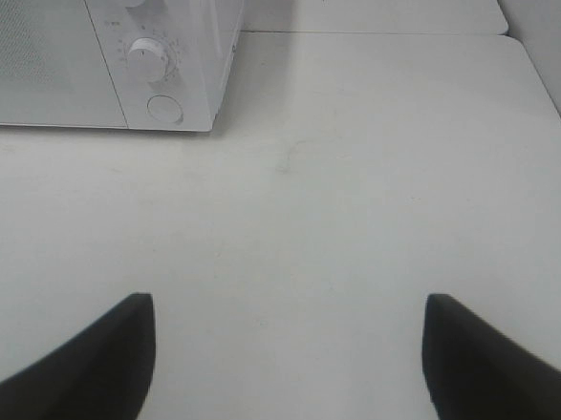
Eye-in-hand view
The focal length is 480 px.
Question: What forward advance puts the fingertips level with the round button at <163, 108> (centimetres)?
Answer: The axial distance from the jaws to the round button at <163, 108> is 41.2 centimetres.

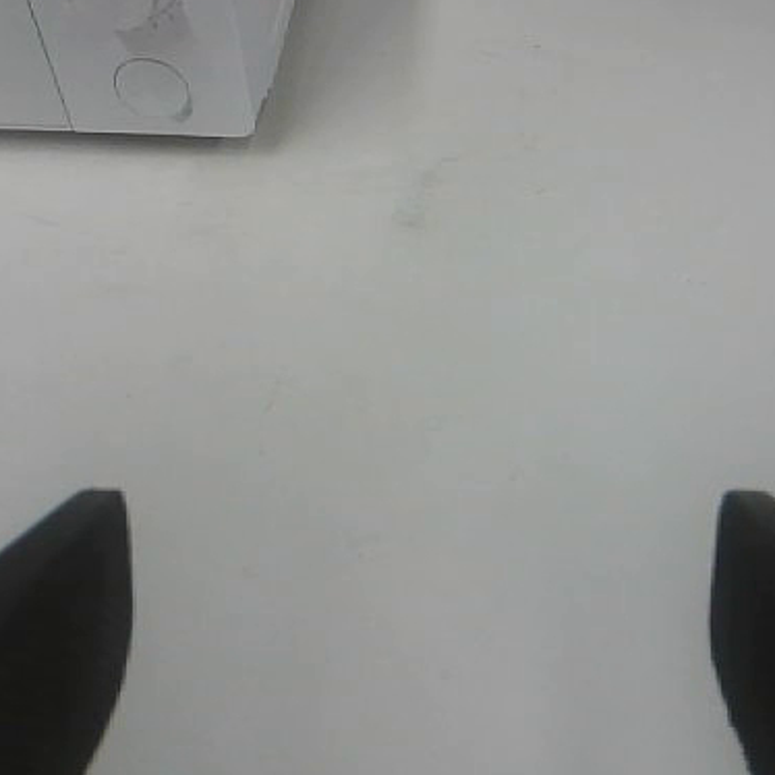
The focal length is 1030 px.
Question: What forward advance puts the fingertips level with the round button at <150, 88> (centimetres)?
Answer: The axial distance from the jaws to the round button at <150, 88> is 41.2 centimetres.

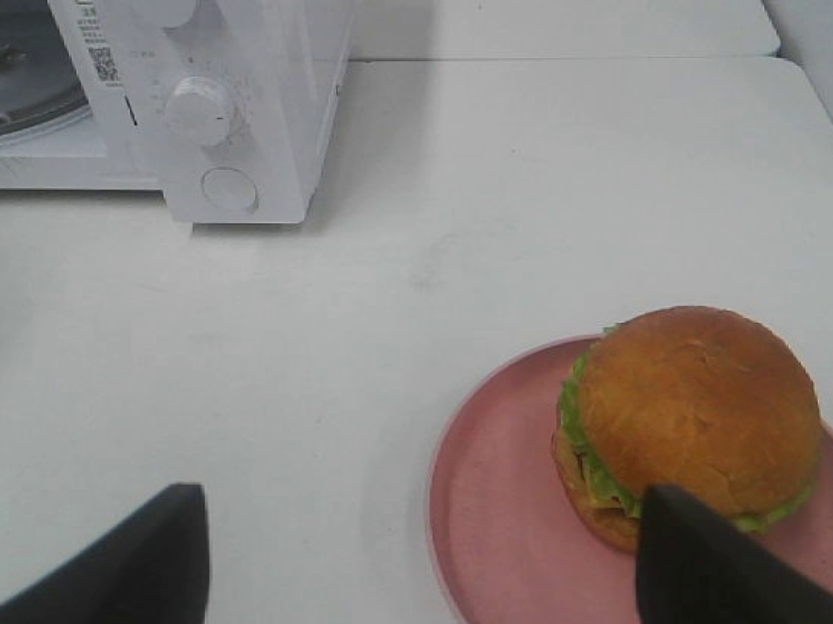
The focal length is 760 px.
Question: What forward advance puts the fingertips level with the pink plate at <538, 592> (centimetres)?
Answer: The axial distance from the jaws to the pink plate is 18.6 centimetres.

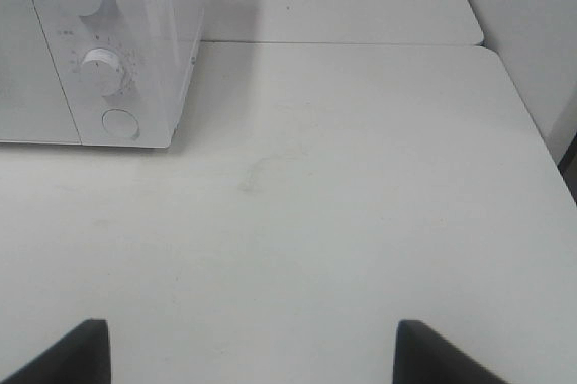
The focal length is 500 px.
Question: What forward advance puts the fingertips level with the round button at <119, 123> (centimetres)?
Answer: The axial distance from the jaws to the round button at <119, 123> is 41.2 centimetres.

